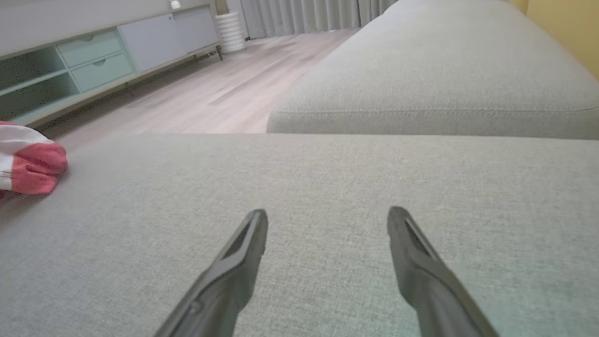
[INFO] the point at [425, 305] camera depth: 3 inches.
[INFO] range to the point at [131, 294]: 7 inches.
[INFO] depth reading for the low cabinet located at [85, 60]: 79 inches.
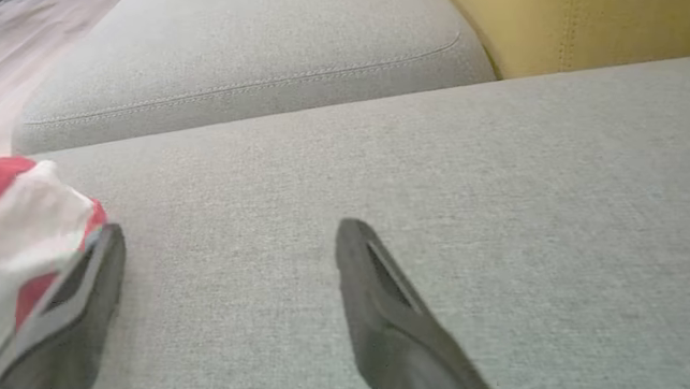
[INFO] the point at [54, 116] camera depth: 22 inches.
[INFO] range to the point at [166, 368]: 7 inches.
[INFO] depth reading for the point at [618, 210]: 9 inches.
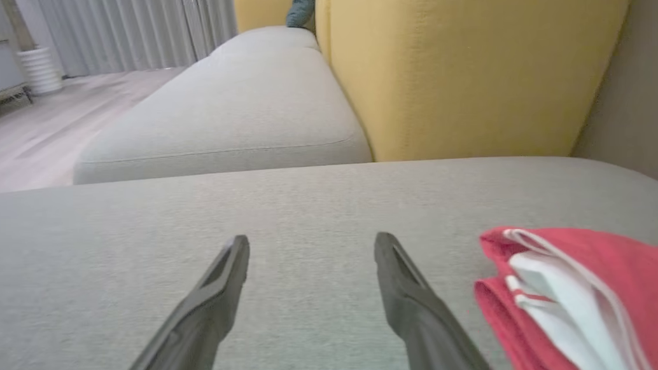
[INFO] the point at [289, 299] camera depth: 7 inches.
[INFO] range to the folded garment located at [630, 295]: 6 inches.
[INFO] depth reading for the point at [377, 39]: 22 inches.
